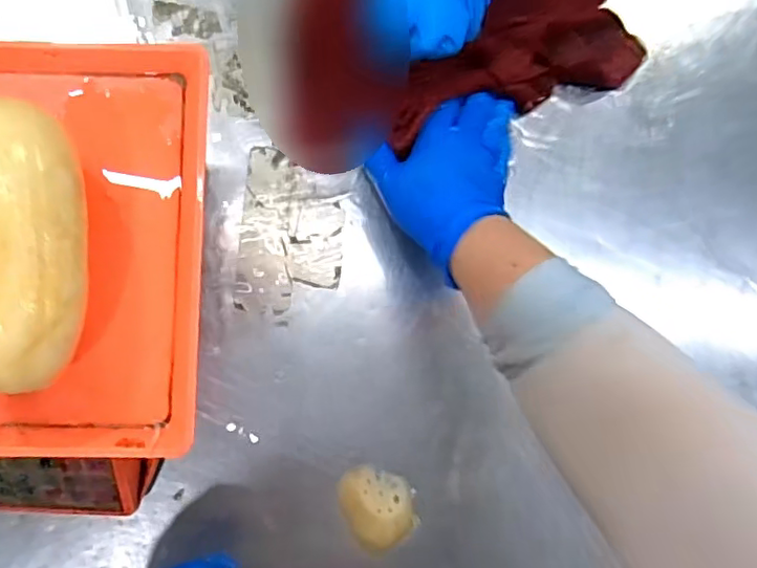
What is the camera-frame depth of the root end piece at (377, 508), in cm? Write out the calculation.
Edge pixels: (371, 466), (371, 552)
Real span parallel to the image plane: about 6.1 cm
Span in the image = 552 - 466 = 86 px
Focal length: about 620 px
Distance from the camera = focal length * real span / span in the image = 620 * 6.1 / 86 = 44.0 cm
